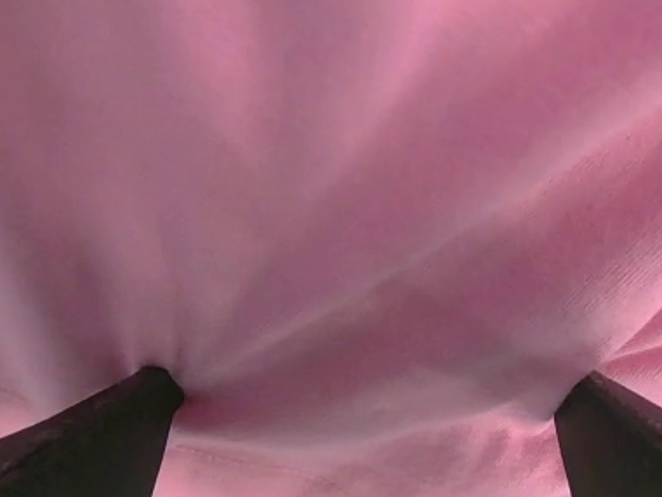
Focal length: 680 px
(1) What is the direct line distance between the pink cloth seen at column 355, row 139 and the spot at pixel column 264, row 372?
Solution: 0.059 meters
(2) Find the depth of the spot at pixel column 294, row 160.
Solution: 0.124 meters
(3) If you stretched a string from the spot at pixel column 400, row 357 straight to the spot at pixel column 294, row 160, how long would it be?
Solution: 0.050 meters
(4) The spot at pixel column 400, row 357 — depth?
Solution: 0.147 meters
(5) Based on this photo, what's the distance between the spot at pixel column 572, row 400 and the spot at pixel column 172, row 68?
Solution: 0.097 meters
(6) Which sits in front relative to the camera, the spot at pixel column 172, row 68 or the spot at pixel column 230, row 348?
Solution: the spot at pixel column 172, row 68
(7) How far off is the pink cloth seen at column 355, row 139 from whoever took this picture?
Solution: 0.121 meters
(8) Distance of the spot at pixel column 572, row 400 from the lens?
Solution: 0.132 meters
